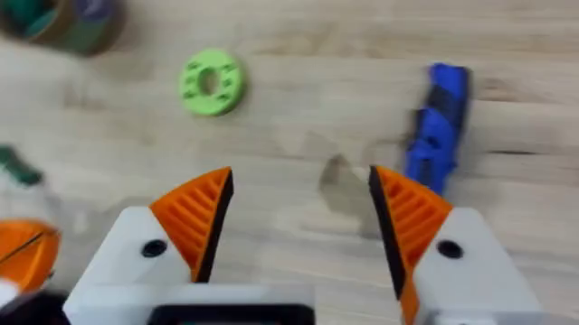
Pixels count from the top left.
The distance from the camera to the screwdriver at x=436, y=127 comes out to 0.363m.
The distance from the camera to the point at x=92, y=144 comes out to 0.518m.
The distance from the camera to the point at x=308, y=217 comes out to 0.435m.
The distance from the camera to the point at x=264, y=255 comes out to 0.449m.
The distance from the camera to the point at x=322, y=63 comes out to 0.431m.
